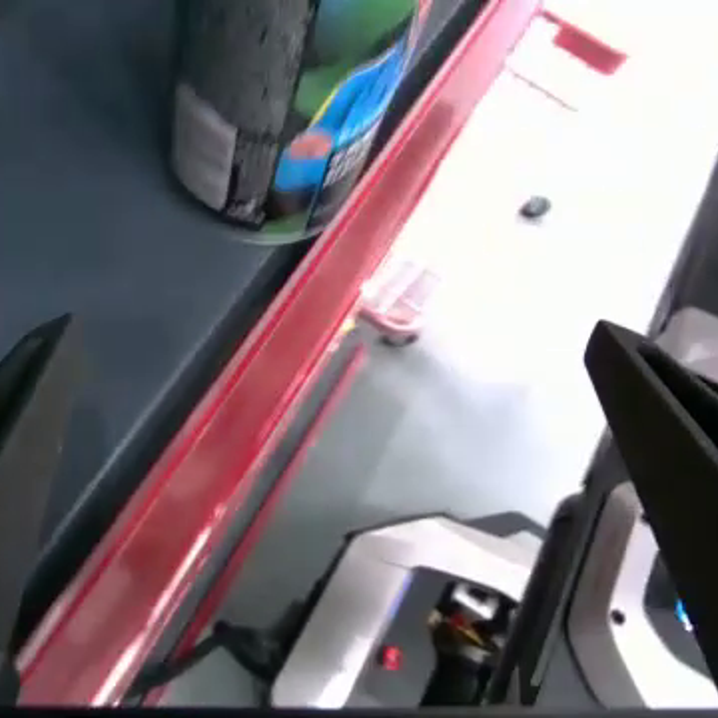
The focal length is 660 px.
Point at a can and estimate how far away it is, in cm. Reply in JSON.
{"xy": [294, 62], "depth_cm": 16.3}
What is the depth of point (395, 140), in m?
0.25
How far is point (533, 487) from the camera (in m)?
1.27
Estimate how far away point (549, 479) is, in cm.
128.5
